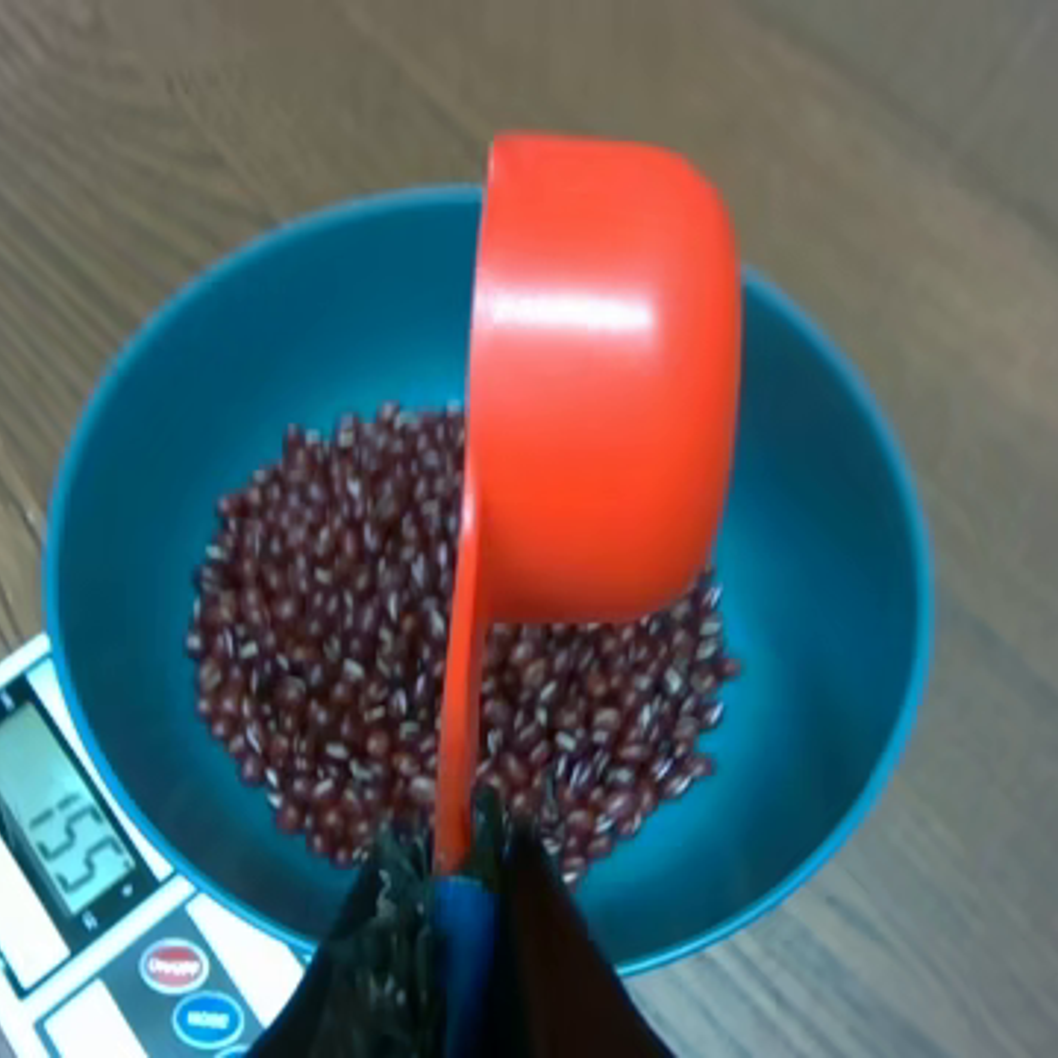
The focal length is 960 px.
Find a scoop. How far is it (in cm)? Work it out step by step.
Position in the image: (606, 283)
Endpoints: (463, 502), (718, 521)
Apparent size = √((718 - 463)² + (521 - 502)²) = 256 px
Real size ≈ 2.9 cm
Depth = focal length · real size / apparent size = 960 · 2.9 / 256 = 10.9 cm
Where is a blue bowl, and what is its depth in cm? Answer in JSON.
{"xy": [312, 333], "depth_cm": 23.2}
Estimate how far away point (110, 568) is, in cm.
19.0
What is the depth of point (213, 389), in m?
0.219
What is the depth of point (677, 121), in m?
0.390
